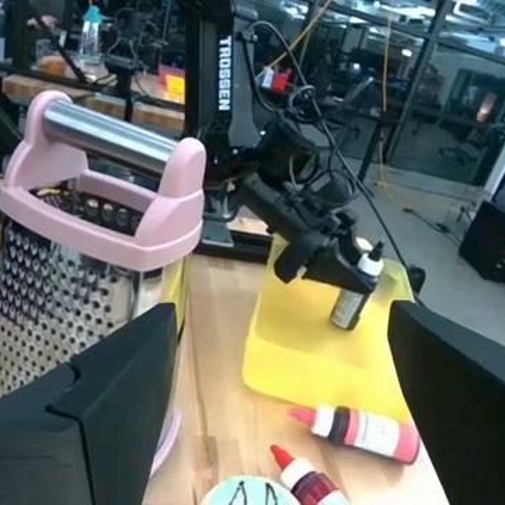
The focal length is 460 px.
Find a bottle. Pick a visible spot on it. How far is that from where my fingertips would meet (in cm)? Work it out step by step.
Where the fingertips would meet: at (294, 326), depth: about 10.9 cm
Bottle: at (357, 428), depth: about 40.2 cm
Ahead = object depth - fingertip depth = 40.2 - 10.9 = 29.3 cm
Right of the fingertips: about 8.4 cm
Down from the fingertips: about 14.1 cm
Distance = sqrt(ahead^2 + right^2 + down^2) = sqrt(29.3^2 + 8.4^2 + 14.1^2) = 33.6 cm
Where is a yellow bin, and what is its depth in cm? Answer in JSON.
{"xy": [316, 364], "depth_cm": 42.3}
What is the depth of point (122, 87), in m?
1.641
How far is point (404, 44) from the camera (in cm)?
474.7
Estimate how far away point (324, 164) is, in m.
0.547
